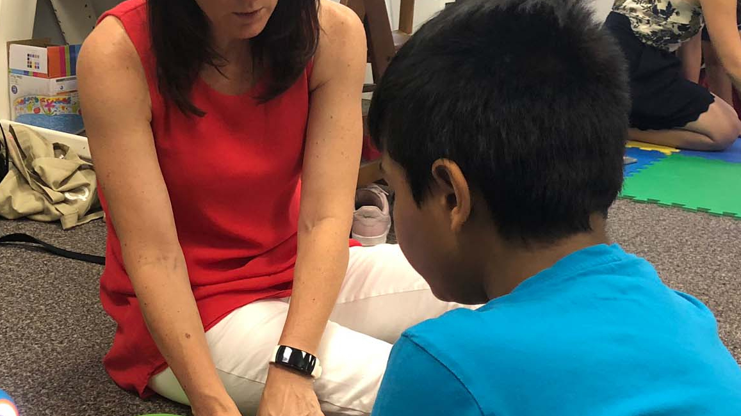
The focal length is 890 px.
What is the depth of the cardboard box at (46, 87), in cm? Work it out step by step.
Edges: (8, 85), (76, 89)
Actual span ≈ 18.7 cm
Apparent span = √((76 - 8)² + (89 - 85)²) = 68 px
Distance = focal length · actual span / apparent span = 890 · 18.7 / 68 = 244.8 cm
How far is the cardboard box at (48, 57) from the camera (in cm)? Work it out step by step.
Edges: (7, 55), (76, 62)
Actual span ≈ 18.8 cm
Apparent span = √((76 - 7)² + (62 - 55)²) = 69 px
Distance = focal length · actual span / apparent span = 890 · 18.8 / 69 = 242.5 cm
